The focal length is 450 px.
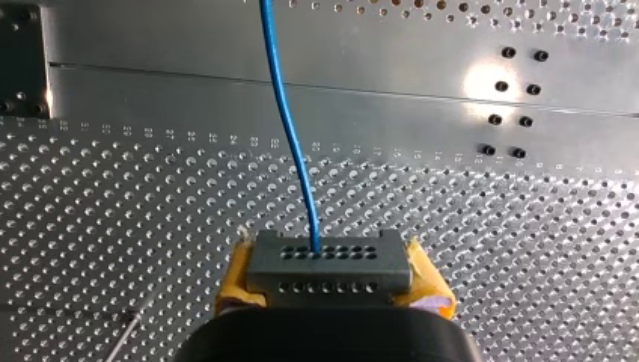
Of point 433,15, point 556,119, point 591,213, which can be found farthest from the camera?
point 591,213

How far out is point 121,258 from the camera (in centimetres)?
47.7

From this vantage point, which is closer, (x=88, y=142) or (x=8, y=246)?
(x=88, y=142)

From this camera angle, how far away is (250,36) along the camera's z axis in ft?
1.339

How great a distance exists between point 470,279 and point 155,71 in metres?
0.378

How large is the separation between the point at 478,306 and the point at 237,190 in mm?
288

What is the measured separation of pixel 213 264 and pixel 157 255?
58mm

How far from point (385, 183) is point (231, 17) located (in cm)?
21.0

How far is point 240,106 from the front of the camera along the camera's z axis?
0.427 meters

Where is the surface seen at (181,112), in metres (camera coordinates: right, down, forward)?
(-0.132, -0.077, 0.428)

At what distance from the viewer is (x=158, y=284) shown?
19.00 inches

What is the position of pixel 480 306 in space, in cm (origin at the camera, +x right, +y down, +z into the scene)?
(17.3, 12.3, 49.6)

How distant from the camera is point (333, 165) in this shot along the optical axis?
44.5cm

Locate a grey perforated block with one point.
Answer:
(329,267)

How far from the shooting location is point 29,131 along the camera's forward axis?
1.418ft

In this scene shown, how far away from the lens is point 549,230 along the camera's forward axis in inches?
18.46

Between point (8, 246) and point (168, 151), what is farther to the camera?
point (8, 246)

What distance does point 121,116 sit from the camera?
1.407 feet
